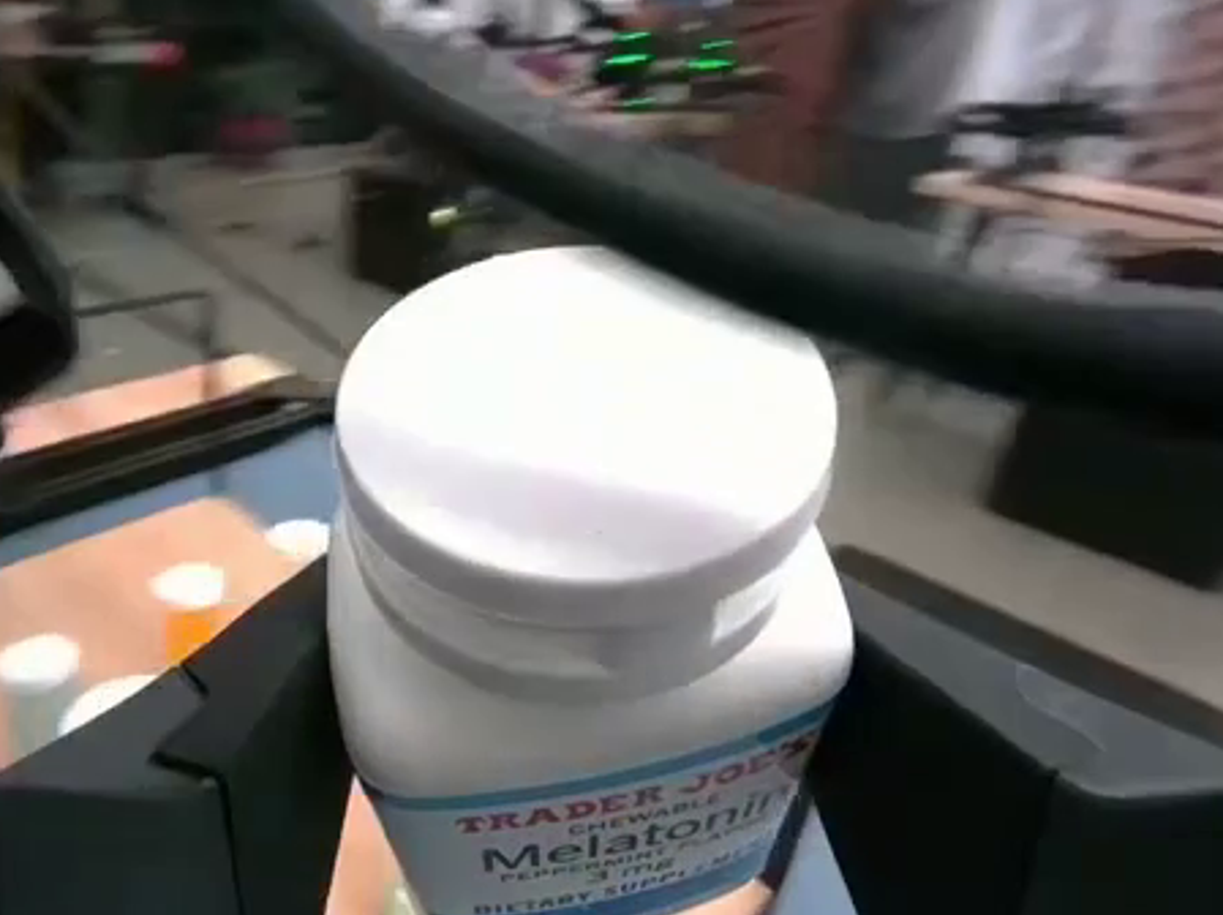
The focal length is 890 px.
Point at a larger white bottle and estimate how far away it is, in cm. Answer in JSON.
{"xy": [589, 633], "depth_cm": 6.8}
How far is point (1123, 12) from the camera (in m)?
2.773
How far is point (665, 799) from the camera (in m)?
0.081
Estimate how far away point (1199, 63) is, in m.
2.603
